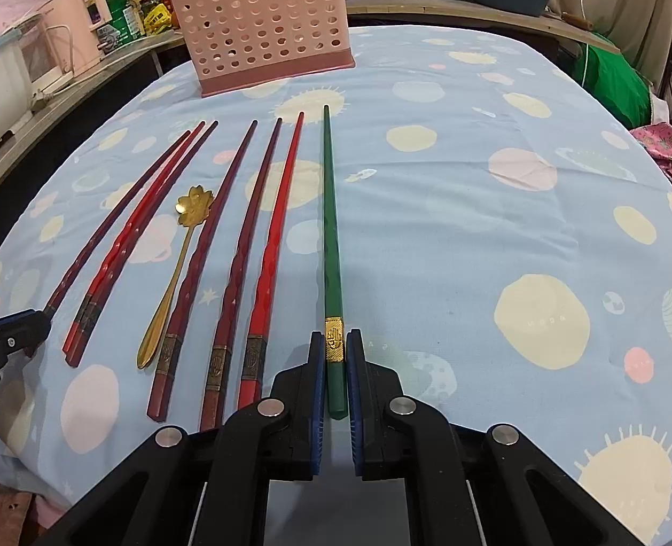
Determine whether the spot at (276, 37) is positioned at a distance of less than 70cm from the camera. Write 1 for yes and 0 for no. 1
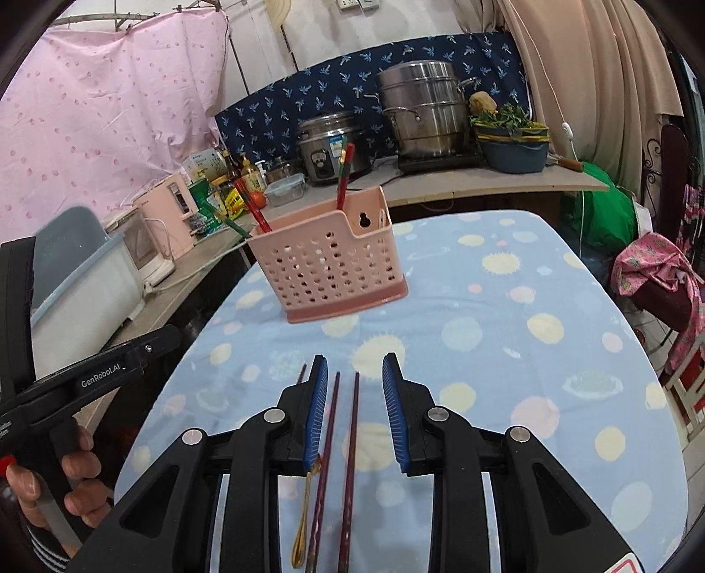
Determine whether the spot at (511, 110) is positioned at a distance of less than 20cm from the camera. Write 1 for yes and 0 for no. 0
